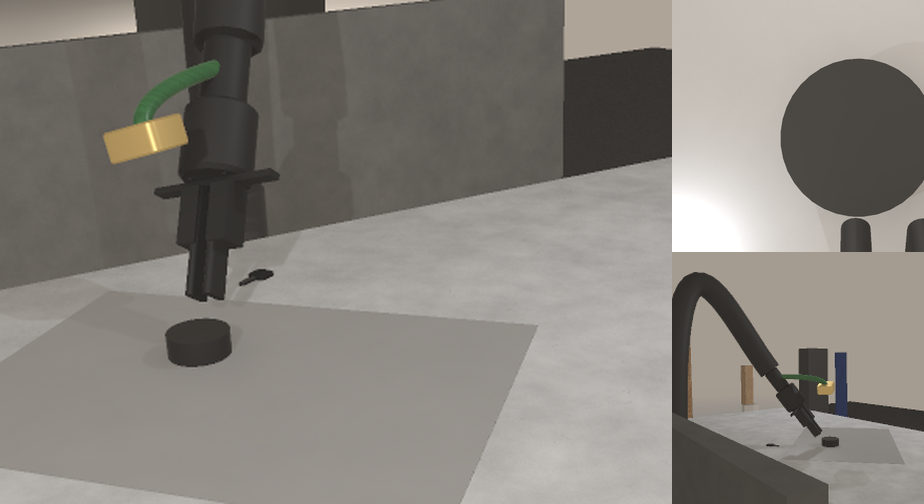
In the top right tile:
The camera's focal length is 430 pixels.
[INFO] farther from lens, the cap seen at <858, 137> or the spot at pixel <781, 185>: The spot at pixel <781, 185>.
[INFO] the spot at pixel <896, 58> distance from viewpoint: 14.8 cm.
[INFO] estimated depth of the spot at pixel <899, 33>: 14.9 cm.
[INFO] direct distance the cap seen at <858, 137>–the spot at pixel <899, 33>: 4.2 cm.
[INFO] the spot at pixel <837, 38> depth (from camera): 15.6 cm.
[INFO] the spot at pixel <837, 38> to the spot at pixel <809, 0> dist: 1.8 cm.
